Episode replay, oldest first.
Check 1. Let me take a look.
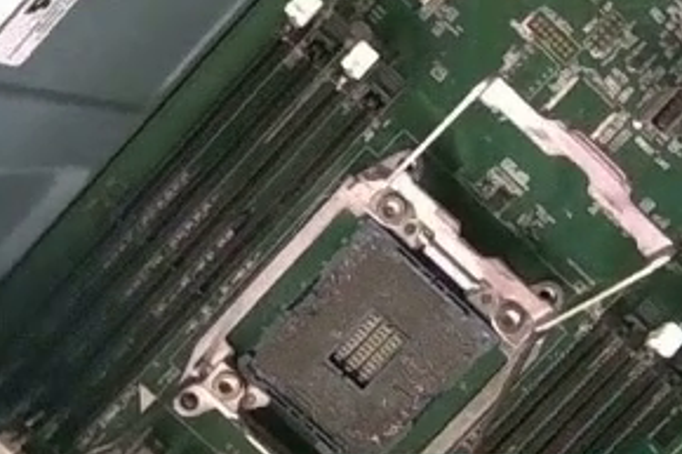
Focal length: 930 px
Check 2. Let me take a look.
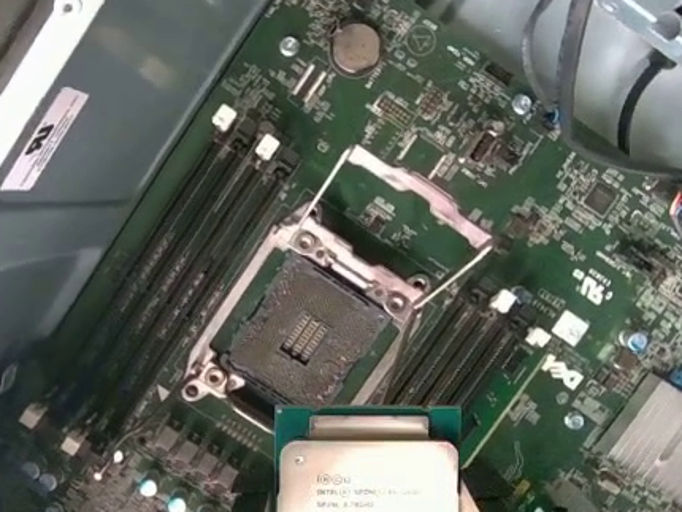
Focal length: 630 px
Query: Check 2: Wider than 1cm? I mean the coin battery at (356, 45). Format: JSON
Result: {"estimate": true}
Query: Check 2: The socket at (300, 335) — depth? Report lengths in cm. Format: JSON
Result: {"estimate_cm": 27.4}
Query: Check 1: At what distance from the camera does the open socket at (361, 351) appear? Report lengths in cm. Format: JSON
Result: {"estimate_cm": 27.3}
